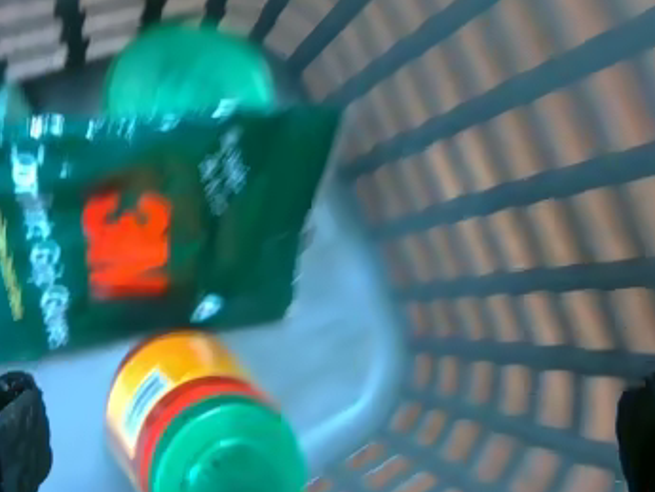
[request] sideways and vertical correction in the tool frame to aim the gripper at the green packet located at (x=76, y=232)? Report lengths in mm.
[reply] The gripper should go 95 millimeters to the left and 39 millimeters down.
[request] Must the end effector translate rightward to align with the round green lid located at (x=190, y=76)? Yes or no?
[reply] no
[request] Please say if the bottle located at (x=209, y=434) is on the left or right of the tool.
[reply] My answer: left.
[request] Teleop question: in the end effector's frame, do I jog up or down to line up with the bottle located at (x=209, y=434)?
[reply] In the gripper's own frame, the vertical direction toward the bottle located at (x=209, y=434) is down.
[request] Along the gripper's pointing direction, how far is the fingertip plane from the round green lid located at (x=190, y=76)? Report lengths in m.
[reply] 0.165 meters along the approach axis.
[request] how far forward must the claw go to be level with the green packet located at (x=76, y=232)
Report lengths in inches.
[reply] The green packet located at (x=76, y=232): 4.7 inches.
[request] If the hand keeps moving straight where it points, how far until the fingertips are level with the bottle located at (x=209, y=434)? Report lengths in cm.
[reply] 4.3 centimeters forward.
